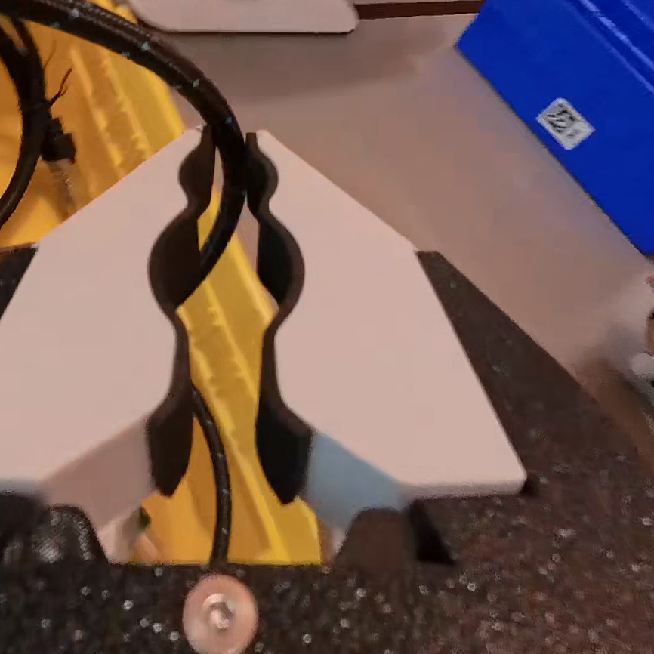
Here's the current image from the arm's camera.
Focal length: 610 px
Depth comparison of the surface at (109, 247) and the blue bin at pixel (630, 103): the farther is the blue bin at pixel (630, 103).
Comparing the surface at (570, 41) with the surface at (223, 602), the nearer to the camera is the surface at (223, 602).
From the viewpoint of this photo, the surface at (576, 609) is 2.6 inches away.
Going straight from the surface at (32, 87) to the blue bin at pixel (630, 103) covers 18.8 inches.
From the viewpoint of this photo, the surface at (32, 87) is 10.4 inches away.
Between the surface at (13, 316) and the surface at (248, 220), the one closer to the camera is the surface at (13, 316).
